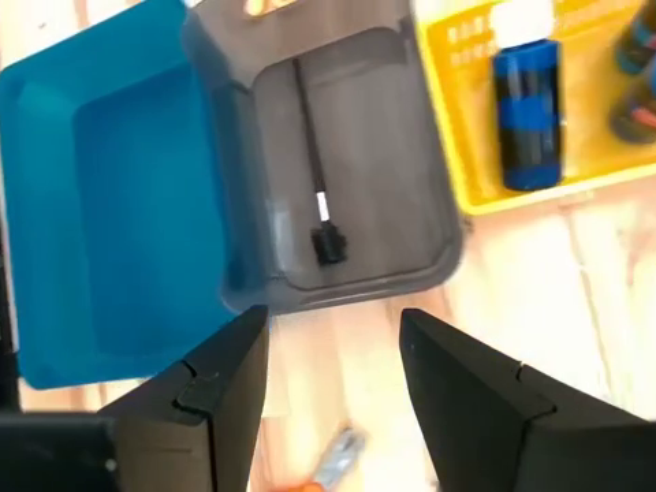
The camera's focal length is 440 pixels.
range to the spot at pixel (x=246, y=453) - 8.2 centimeters.
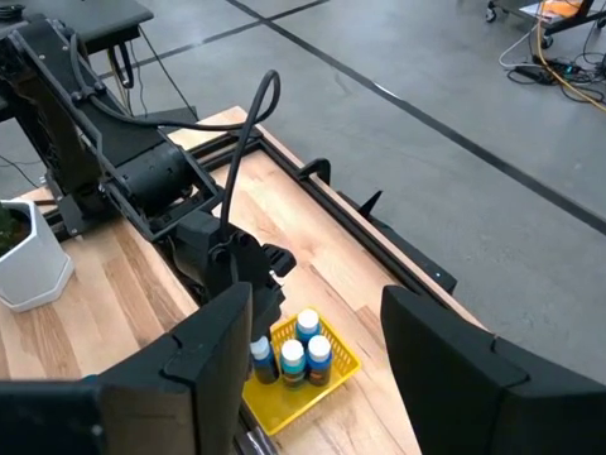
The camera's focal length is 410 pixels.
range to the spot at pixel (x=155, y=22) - 345.8 centimeters.
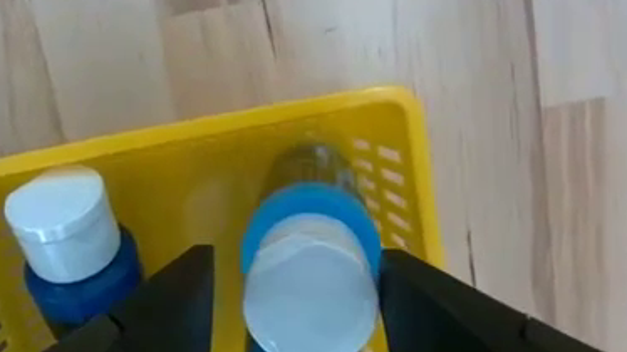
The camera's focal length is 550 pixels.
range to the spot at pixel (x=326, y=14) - 19.6 centimeters.
